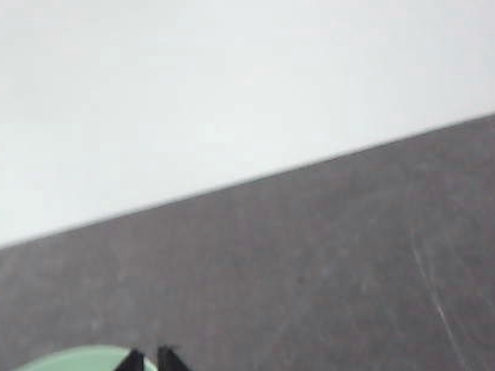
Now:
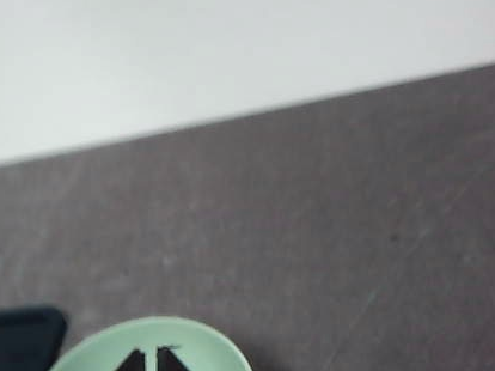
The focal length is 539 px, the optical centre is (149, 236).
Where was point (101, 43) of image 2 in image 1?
[31, 145]
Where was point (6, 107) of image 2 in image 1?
out of view
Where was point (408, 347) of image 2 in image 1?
[317, 364]
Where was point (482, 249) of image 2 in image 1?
[377, 279]
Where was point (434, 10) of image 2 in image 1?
[319, 103]
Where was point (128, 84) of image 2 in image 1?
[58, 180]
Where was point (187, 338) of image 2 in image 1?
[104, 369]
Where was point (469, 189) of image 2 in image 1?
[363, 236]
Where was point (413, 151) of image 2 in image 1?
[314, 213]
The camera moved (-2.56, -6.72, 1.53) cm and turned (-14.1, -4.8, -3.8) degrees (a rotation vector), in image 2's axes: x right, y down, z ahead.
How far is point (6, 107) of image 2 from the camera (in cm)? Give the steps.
In image 1: out of view, so can't triangulate
Estimated depth ≈ 72.8 cm
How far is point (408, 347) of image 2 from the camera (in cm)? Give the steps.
In image 1: (317, 364)
Lens distortion: small
With the camera's turn undone = (317, 364) rotated by (14.1, 4.8, 3.8) degrees = (358, 243)
Parallax in y = 243 − 347 = -104 px
Pixels from centre = 243 − 236 = 7 px
Depth = (focal length × move down − pixels from centre × move ahead) ÷ parallax = (539 × (-6.72) − 7 × 1.53) ÷ (-104) = (-3622.08 − 10.71) ÷ (-104) = -3632.79 ÷ (-104) = 34.9 cm
